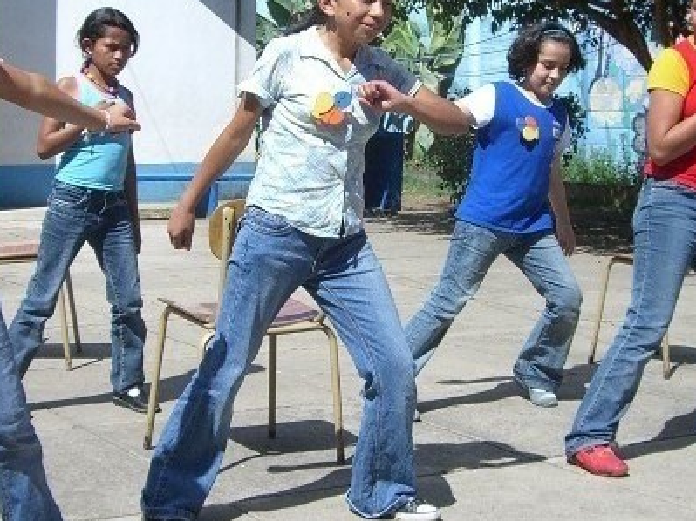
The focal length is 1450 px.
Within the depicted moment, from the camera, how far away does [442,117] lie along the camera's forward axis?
484cm

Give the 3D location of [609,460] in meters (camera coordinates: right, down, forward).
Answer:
(1.01, 0.77, 5.67)

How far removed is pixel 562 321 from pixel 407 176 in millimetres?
15711

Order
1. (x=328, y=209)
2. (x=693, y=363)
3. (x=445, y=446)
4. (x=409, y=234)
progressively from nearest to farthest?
(x=328, y=209) → (x=445, y=446) → (x=693, y=363) → (x=409, y=234)

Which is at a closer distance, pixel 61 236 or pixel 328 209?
pixel 328 209

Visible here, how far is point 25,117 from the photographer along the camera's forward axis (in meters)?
16.9

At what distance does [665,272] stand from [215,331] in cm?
187

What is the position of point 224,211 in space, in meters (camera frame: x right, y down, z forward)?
(-0.50, -0.20, 5.85)

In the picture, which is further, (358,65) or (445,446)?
(445,446)

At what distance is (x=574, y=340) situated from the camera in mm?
8938

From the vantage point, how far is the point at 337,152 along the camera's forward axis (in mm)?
4808

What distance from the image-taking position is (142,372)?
6.80 m

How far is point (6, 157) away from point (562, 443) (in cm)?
1168

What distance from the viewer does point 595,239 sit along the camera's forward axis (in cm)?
1501

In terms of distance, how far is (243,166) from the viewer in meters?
18.5

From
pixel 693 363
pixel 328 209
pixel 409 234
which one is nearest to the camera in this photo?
pixel 328 209

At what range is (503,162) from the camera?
683 cm

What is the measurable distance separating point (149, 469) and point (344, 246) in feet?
3.55

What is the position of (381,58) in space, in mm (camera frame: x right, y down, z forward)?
(114, -695, 4966)

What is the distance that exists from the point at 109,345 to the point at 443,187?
9.55m

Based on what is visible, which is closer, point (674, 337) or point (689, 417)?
point (689, 417)

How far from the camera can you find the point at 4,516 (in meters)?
4.05

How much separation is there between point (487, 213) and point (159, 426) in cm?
180
